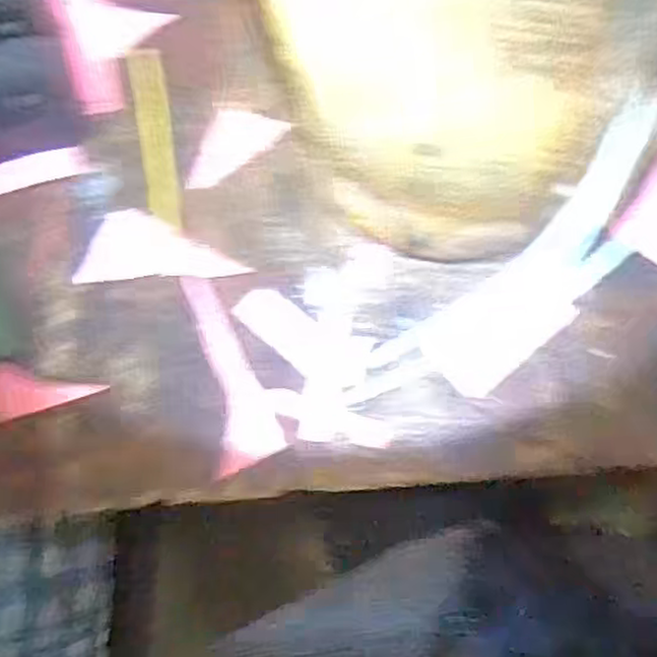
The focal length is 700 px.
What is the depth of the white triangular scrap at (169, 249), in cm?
44.6
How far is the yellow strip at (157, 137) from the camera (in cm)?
45.5
